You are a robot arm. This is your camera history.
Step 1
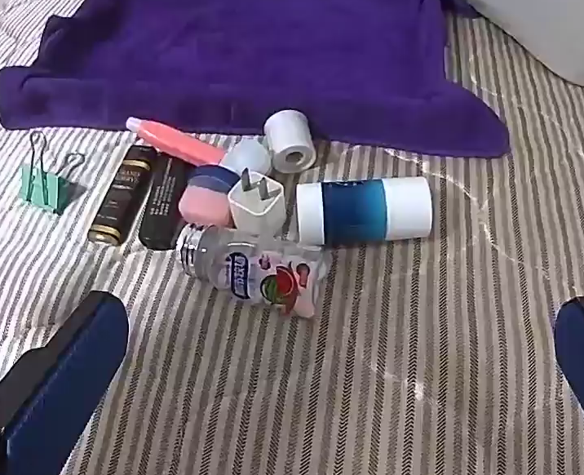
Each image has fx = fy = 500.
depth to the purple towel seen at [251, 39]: 41.2 cm.
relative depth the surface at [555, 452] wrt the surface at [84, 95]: -13.4 cm.
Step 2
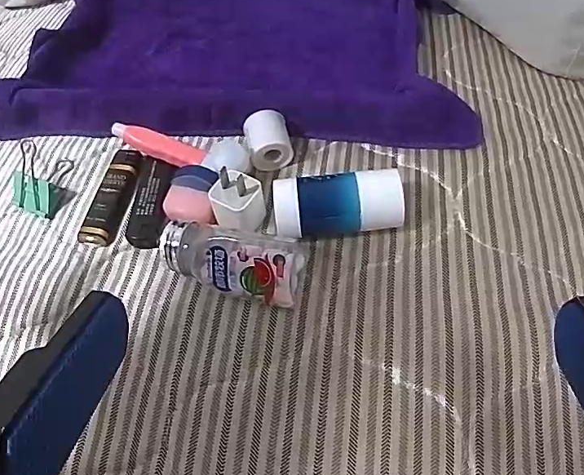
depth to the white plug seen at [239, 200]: 29.8 cm.
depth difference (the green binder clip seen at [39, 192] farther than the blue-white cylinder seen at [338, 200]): 5.0 cm.
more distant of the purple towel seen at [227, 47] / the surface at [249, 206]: The purple towel seen at [227, 47].
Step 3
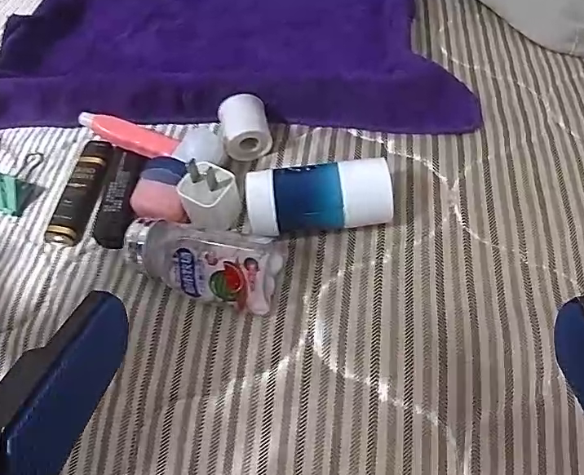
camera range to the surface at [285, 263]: 27.0 cm.
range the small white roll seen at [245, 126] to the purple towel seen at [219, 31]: 14.0 cm.
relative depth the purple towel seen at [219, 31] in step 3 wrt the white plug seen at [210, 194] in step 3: 11.4 cm.
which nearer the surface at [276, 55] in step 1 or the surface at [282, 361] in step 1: The surface at [282, 361] in step 1.
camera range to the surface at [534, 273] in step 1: 27.4 cm.
